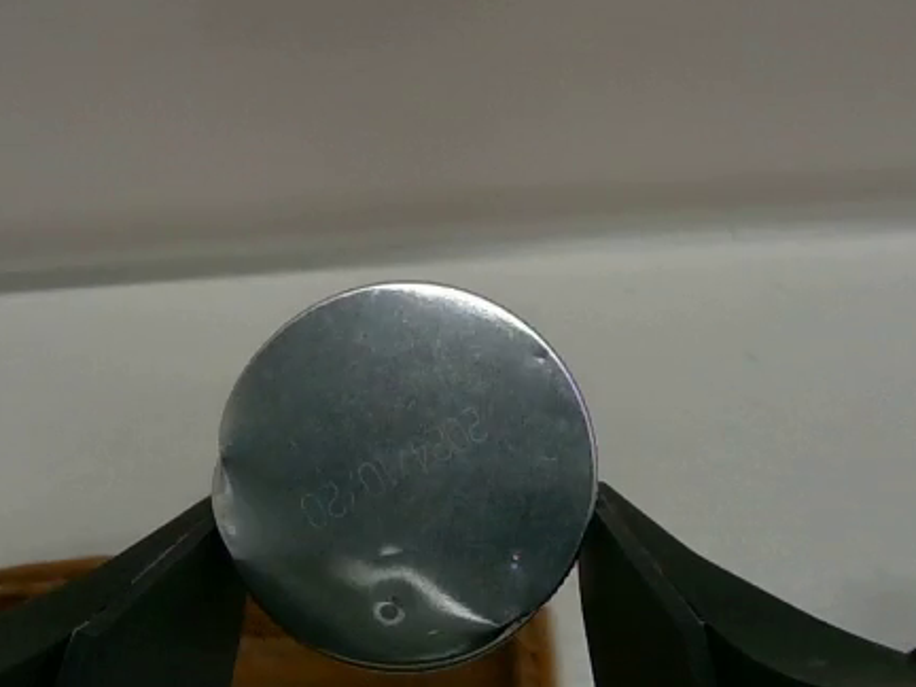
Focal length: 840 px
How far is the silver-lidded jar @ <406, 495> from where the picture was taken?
11.5 centimeters.
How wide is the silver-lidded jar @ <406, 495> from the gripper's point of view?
5.4 centimeters.
